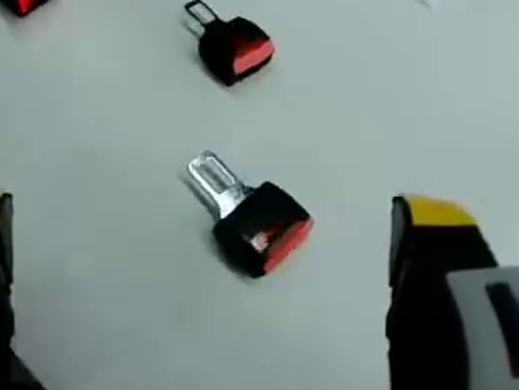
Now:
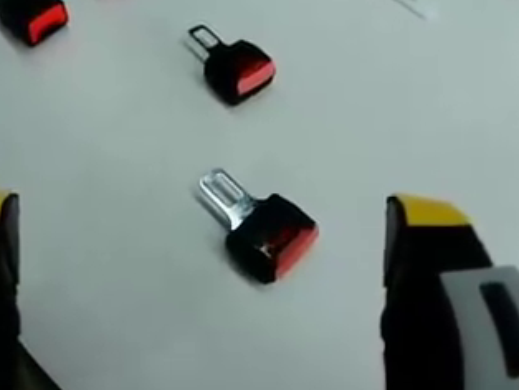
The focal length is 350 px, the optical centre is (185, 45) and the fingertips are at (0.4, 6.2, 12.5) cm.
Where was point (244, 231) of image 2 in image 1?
[233, 220]
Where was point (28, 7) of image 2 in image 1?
out of view
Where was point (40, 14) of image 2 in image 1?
out of view
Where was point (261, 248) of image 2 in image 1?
[252, 240]
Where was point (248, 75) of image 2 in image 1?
[245, 54]
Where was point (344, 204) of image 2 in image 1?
[341, 194]
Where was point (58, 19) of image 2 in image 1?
out of view
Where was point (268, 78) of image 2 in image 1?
[266, 58]
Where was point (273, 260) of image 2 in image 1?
[263, 253]
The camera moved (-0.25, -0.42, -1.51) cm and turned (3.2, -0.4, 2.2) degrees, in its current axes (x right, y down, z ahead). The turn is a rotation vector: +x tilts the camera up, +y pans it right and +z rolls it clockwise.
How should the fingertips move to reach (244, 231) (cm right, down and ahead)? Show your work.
In image 1: (233, 220)
Lens distortion: too large to triangulate
Depth ≈ 19.5 cm
Right of the camera ≈ 3.6 cm
Down from the camera ≈ 11.7 cm
From the fingertips = (right, down, depth) - fingertips = (3.6, 11.7, 19.5) - (0.4, 6.2, 12.5) = (3.2, 5.5, 7.0) cm
Between the fingers? no
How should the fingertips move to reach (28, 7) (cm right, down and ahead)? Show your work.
In image 1: out of view, so can't triangulate
Depth ≈ 30.9 cm
Right of the camera ≈ -15.0 cm
Down from the camera ≈ -3.6 cm
From the fingertips = (right, down, depth) - fingertips = (-15.0, -3.6, 30.9) - (0.4, 6.2, 12.5) = (-15.4, -9.8, 18.4) cm
Between the fingers? no
